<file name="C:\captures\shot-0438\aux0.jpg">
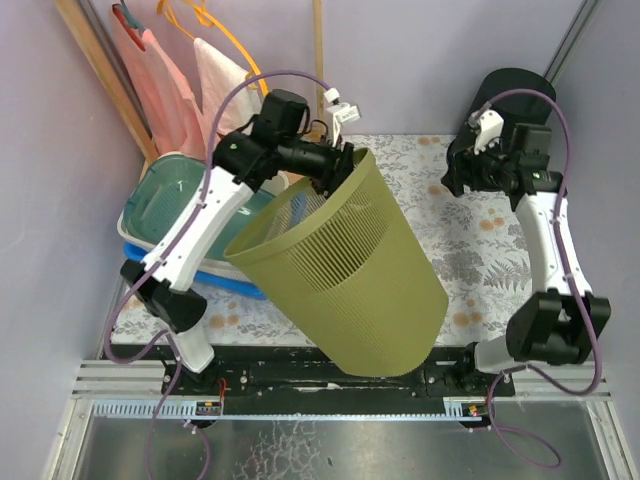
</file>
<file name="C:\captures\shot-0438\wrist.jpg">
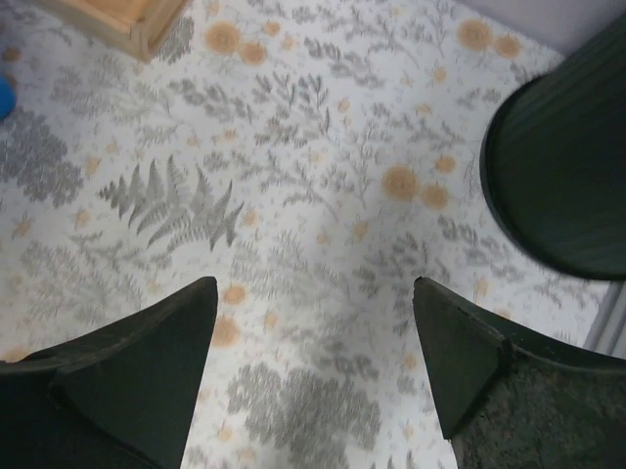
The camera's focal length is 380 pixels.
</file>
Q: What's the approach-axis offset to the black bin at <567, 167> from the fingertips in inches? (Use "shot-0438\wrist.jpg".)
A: 6.2 inches
